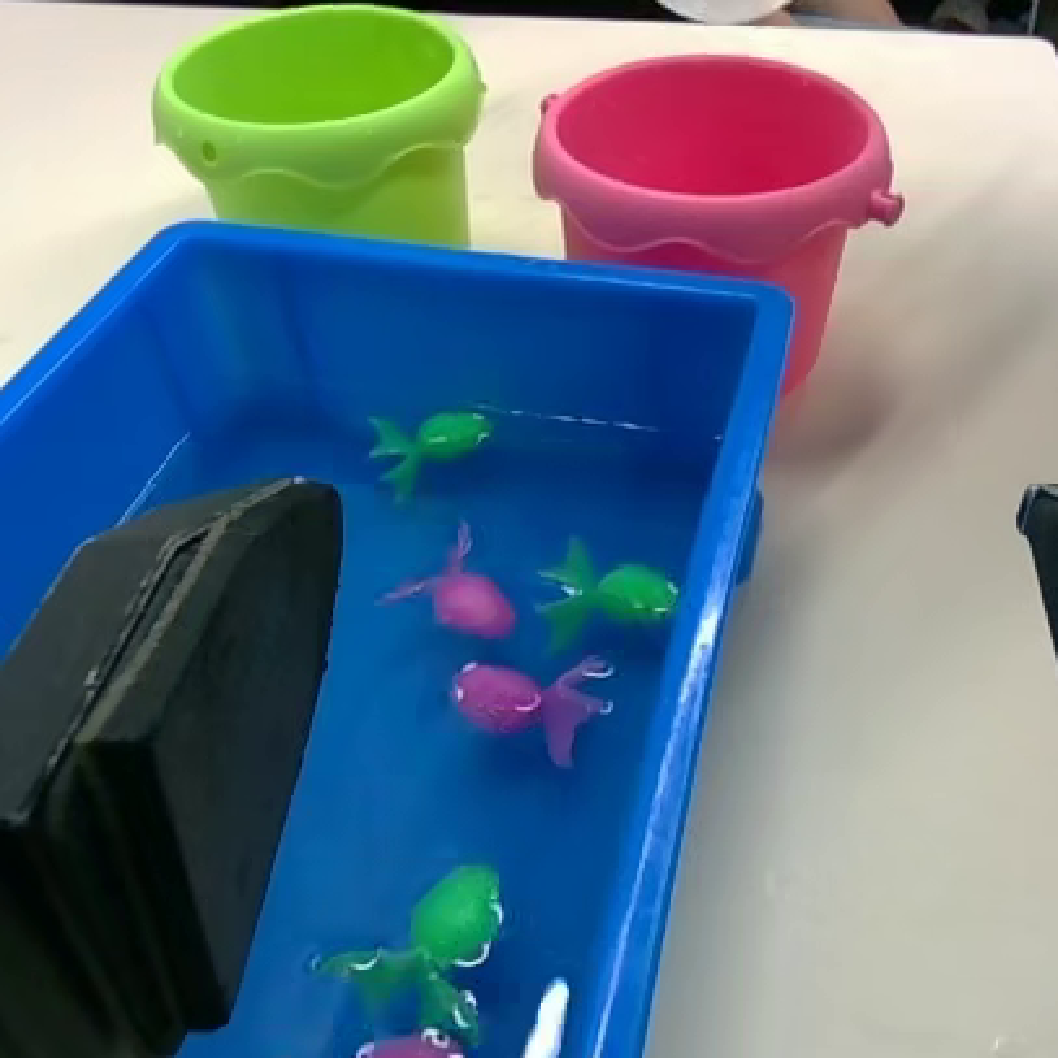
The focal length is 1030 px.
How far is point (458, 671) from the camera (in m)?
0.28
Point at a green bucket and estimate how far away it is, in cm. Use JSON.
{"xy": [279, 152], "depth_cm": 35.2}
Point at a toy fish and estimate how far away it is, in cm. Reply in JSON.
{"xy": [500, 697], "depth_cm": 25.8}
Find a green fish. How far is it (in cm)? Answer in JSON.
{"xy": [453, 435], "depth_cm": 33.3}
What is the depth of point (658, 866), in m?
0.17
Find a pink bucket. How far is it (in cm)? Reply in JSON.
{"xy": [736, 165], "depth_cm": 39.9}
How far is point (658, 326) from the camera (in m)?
0.31
